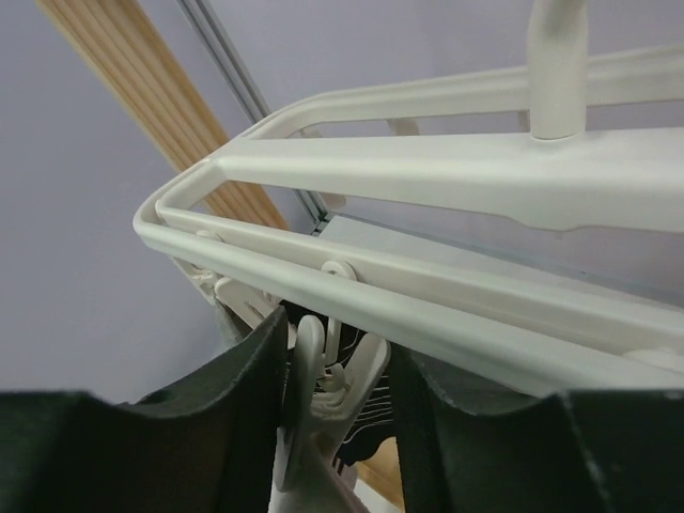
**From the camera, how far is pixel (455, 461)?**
0.057 m

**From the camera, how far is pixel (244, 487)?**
0.077 m

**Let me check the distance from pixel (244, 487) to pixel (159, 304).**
0.687 m

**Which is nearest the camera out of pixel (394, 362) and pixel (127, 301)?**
pixel (394, 362)

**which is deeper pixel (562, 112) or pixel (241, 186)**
pixel (241, 186)

